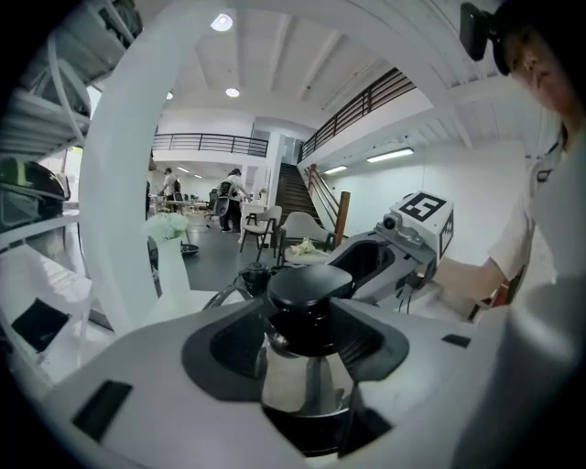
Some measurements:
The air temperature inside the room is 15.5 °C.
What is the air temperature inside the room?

The air temperature inside the room is 15.5 °C.

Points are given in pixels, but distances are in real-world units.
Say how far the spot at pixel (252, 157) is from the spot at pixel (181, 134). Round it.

~3.2m

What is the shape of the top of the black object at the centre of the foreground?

Round, like a disc

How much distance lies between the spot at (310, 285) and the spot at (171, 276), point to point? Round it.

Approximately 0.4m.

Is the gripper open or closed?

It is not clear from the photograph whether the gripper is open or closed.

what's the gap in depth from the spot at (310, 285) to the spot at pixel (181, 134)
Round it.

The spot at pixel (181, 134) sits 3.8m further back.

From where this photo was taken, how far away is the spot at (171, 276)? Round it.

I'd estimate 0.3m.

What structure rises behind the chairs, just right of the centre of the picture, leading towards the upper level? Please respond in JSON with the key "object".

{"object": "staircase"}

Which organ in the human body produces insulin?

The pancreas

